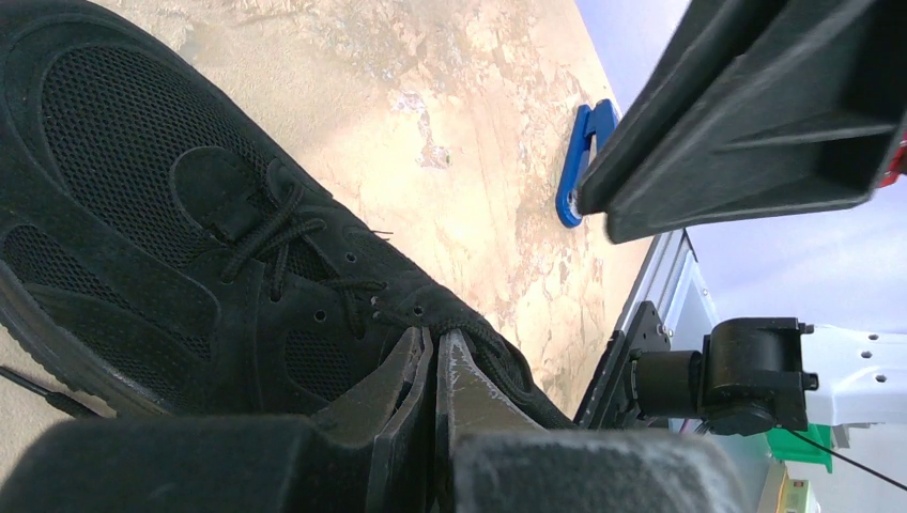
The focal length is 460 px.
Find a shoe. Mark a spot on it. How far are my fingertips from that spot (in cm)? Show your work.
Where the fingertips would meet: pixel (436, 338), depth ≈ 14.8 cm
Shoe: pixel (205, 294), depth ≈ 13.4 cm
Forward = object depth - fingertip depth = 13.4 - 14.8 = -1.4 cm
Right of the fingertips ≈ -6.7 cm
Down from the fingertips ≈ -1.5 cm
Distance = sqrt(forward^2 + right^2 + down^2) = sqrt((-1.4)^2 + (-6.7)^2 + (-1.5)^2) = 7.0 cm
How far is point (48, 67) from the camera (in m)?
0.123
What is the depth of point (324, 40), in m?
0.267
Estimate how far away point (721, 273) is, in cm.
65.1
